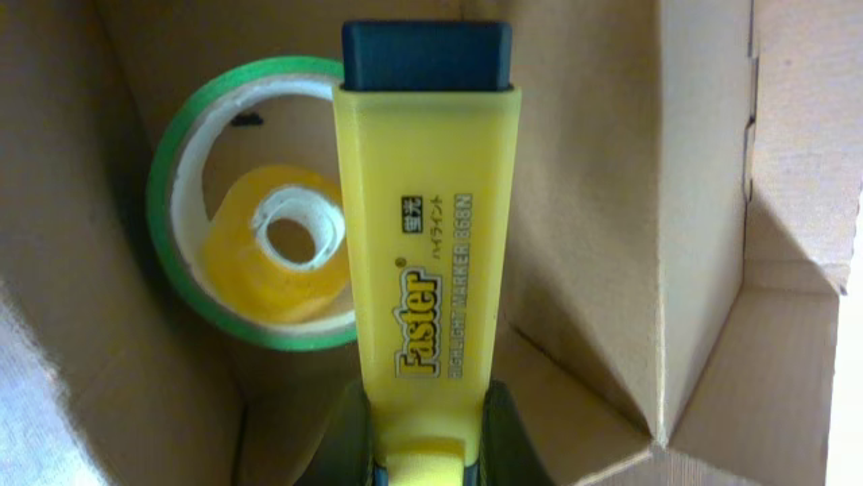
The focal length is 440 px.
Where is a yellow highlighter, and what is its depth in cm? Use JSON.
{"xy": [426, 100], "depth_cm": 5.5}
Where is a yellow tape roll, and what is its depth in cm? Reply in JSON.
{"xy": [277, 289], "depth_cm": 14.8}
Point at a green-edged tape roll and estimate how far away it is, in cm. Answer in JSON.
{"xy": [279, 76], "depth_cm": 12.3}
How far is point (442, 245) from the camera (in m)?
0.064
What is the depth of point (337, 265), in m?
0.158
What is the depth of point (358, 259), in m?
0.066
